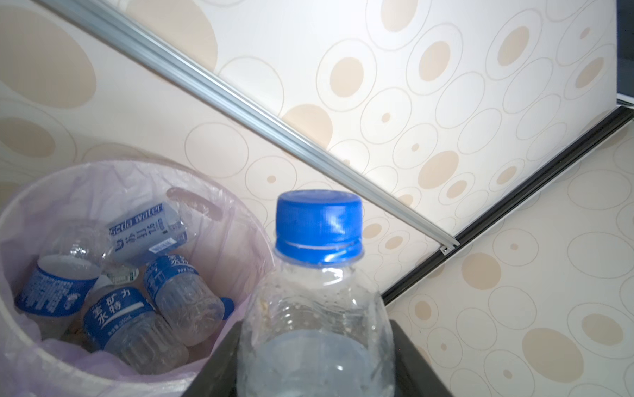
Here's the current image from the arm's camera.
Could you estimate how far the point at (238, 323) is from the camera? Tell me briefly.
The point at (238, 323) appears at a camera distance of 8.8cm.
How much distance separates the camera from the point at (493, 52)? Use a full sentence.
In camera coordinates, the point at (493, 52) has a depth of 42.8cm.
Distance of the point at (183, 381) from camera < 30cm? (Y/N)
Y
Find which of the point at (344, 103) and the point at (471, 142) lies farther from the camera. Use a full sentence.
Between the point at (344, 103) and the point at (471, 142), the more distant from the lens is the point at (471, 142).
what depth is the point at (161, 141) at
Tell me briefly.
Measured from the camera, the point at (161, 141) is 37.8cm away.
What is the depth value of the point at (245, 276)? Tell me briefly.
The scene depth at the point at (245, 276) is 37.7cm.
